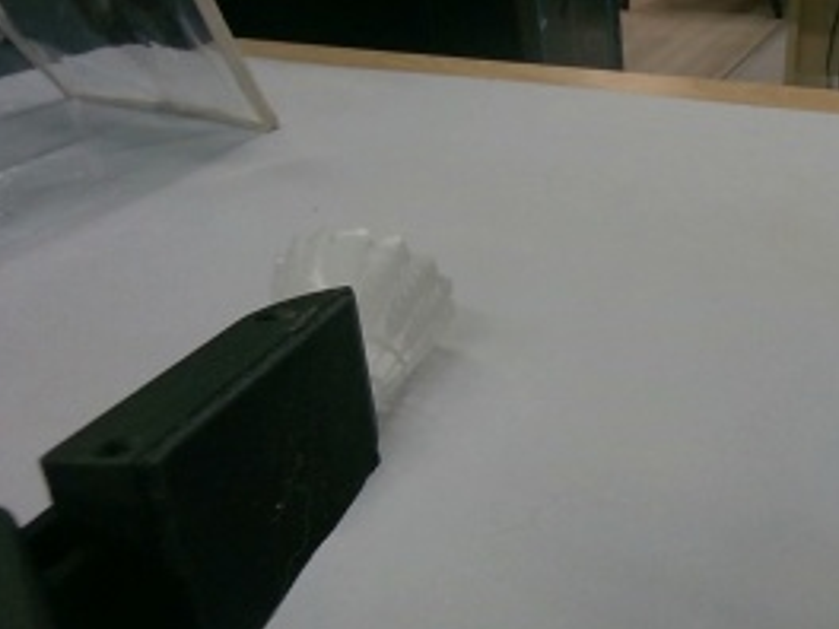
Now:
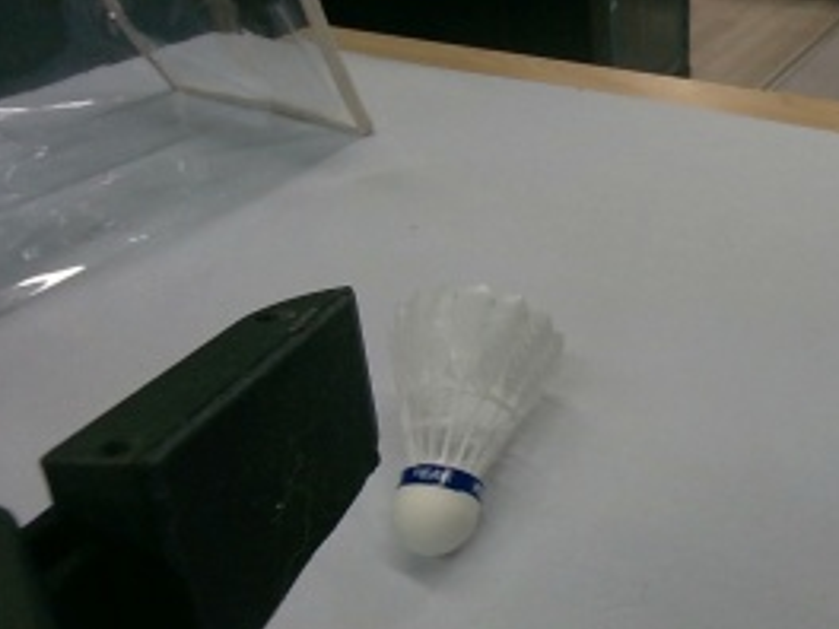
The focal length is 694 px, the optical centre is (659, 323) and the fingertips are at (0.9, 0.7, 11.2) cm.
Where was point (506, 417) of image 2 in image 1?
[393, 361]
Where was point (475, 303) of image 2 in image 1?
[352, 245]
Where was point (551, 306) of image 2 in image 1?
[438, 254]
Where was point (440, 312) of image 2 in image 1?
[316, 257]
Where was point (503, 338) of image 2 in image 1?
[384, 279]
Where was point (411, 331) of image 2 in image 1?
[288, 278]
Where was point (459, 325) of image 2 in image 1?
[335, 267]
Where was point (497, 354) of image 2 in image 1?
[377, 294]
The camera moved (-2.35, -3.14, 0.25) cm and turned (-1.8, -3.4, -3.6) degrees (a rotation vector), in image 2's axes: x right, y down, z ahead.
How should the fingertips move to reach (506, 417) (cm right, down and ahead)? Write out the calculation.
In image 1: (393, 361)
Lens distortion: small
Corrected for the turn = (393, 361) rotated by (1.8, 3.4, 3.6) degrees = (438, 323)
Shift in y = 323 - 417 = -94 px
Pixels from centre = 323 - 323 = 0 px
Depth = (focal length × move down - pixels from centre × move ahead) / shift = (694 × (-3.14) - 0 × 0.25) / (-94) = (-2179.16 - 0) / (-94) = -2179.16 / (-94) = 23.2 cm
Right of the camera = (x - centre x) × depth / focal length = (506 - 659) × 23.2 / 694 = -5.1 cm
Down from the camera = (y - centre y) × depth / focal length = (417 - 323) × 23.2 / 694 = 3.1 cm
Offset = (right, down, depth) - fingertips = (-5.1, 3.1, 23.2) - (0.9, 0.7, 11.2) = (-6.0, 2.4, 12.0) cm
Between the fingers? no
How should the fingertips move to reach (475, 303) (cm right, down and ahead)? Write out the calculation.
In image 1: (352, 245)
Lens distortion: small
Corrected for the turn = (352, 245) rotated by (1.8, 3.4, 3.6) degrees = (405, 207)
Shift in y = 207 - 303 = -96 px
Pixels from centre = 207 - 323 = -116 px
Depth = (focal length × move down - pixels from centre × move ahead) / shift = (694 × (-3.14) - (-116) × 0.25) / (-96) = (-2179.16 - (-29)) / (-96) = -2150.16 / (-96) = 22.4 cm
Right of the camera = (x - centre x) × depth / focal length = (475 - 659) × 22.4 / 694 = -5.9 cm
Down from the camera = (y - centre y) × depth / focal length = (303 - 323) × 22.4 / 694 = -0.6 cm
Offset = (right, down, depth) - fingertips = (-5.9, -0.6, 22.4) - (0.9, 0.7, 11.2) = (-6.8, -1.3, 11.2) cm
Between the fingers? no
